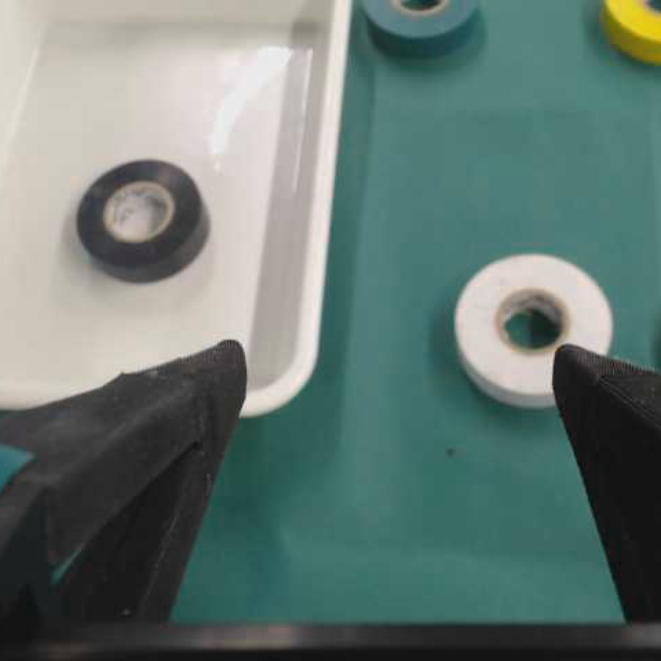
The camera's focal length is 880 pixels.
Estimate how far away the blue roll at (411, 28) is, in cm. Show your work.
Real span ≈ 6.0 cm
Edge pixels: (371, 28), (471, 28)
Span in pixels = 471 − 371 = 100 px
Depth = focal length × real span ÷ span in pixels = 880 × 6.0 ÷ 100 = 52.8 cm
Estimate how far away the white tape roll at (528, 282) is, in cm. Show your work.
Real span ≈ 8.0 cm
Edge pixels: (473, 381), (583, 271)
Span in pixels = √((583 − 473)² + (381 − 271)²) = 156 px
Depth = focal length × real span ÷ span in pixels = 880 × 8.0 ÷ 156 = 45.1 cm
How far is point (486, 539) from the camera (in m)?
0.410
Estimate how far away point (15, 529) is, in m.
0.089
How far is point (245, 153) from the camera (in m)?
0.507
